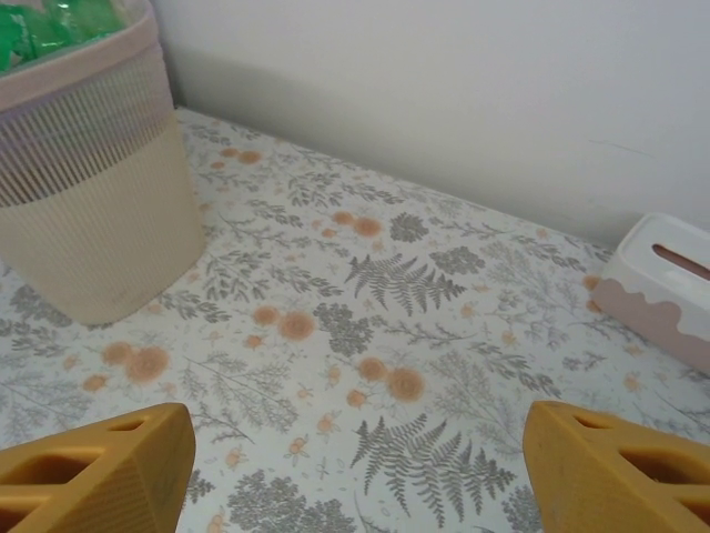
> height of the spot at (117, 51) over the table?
About 29 cm.
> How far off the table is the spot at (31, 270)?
About 11 cm.
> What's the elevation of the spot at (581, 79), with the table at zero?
About 20 cm.
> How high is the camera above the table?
About 45 cm.
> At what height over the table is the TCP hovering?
About 35 cm.
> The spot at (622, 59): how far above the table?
About 23 cm.
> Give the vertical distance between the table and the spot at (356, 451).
About 0 cm.
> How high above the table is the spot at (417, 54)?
About 18 cm.
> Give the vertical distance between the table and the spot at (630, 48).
About 24 cm.
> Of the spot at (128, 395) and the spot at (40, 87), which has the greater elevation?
The spot at (40, 87).
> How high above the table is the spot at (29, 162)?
About 23 cm.
